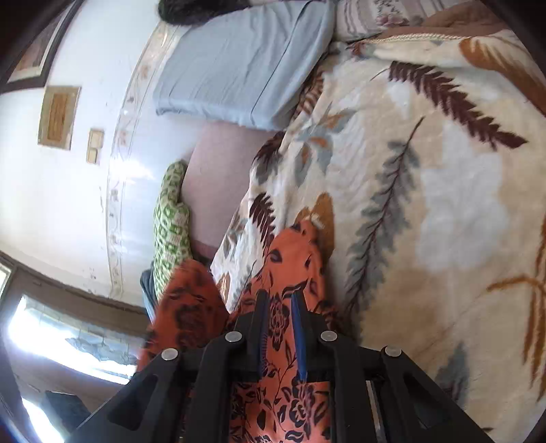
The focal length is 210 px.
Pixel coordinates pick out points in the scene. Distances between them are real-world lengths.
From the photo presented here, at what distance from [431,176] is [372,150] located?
0.089 m

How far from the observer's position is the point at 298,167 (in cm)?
34.2

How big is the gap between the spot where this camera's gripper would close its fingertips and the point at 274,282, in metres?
0.115

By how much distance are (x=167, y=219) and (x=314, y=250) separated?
52.5 cm

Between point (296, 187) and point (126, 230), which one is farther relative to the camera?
point (126, 230)

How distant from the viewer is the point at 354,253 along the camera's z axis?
20.8 cm

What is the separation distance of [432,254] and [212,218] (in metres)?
0.607

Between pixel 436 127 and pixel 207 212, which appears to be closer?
pixel 436 127

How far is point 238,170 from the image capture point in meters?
0.553

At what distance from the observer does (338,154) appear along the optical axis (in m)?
0.267

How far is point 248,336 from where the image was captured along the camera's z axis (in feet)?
0.263

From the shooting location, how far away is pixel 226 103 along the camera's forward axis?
14.24 inches

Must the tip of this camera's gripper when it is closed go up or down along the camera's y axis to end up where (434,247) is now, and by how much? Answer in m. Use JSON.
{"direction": "up", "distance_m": 0.031}

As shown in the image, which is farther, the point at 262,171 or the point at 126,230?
the point at 126,230

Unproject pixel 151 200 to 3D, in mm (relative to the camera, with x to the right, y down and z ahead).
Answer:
(-601, -191, 862)

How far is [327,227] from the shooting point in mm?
263

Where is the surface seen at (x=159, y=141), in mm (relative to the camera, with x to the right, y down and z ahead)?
(-486, -411, 705)

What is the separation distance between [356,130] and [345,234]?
14.4 centimetres

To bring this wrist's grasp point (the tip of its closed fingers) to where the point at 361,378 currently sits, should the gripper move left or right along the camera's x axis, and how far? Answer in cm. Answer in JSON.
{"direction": "right", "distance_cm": 2.6}

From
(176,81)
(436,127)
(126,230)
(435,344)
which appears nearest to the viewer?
(435,344)

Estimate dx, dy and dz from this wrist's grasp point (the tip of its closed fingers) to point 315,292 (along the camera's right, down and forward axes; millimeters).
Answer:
(35, 12, 59)

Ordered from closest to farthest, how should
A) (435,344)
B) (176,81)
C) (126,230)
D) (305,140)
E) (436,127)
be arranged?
(435,344) → (436,127) → (305,140) → (176,81) → (126,230)

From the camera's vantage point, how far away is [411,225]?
153 mm

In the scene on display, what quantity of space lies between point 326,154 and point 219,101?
0.271 meters

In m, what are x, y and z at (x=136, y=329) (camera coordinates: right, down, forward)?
(-0.950, 0.602, 1.095)

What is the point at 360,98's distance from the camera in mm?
236

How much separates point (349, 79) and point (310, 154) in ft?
0.528
